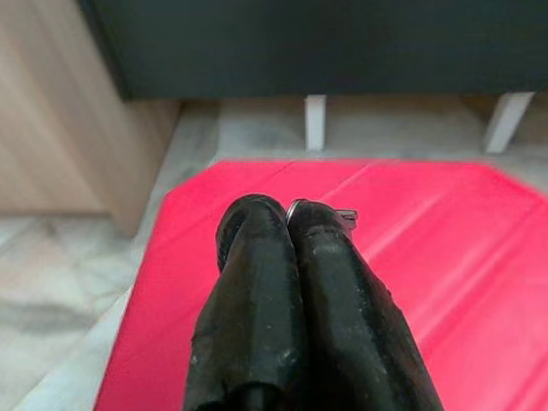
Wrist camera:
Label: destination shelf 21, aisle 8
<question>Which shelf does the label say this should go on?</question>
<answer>The label says it should go on shelf 21.</answer>
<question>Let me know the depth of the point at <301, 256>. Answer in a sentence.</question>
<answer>I'd say 0.071 m.</answer>
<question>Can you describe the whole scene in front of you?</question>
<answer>My black gripper reaches out over a bright pinkish-red surface with angled corners. Beyond it is a dark panel with white legs below it, and a light wood-grained piece stands on the left. The floor is pale with a marbled look.</answer>
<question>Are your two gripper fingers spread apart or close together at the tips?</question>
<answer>Close together</answer>
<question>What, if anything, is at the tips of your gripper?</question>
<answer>A small silver metal item with a ring-like curve is at the tips of my gripper.</answer>
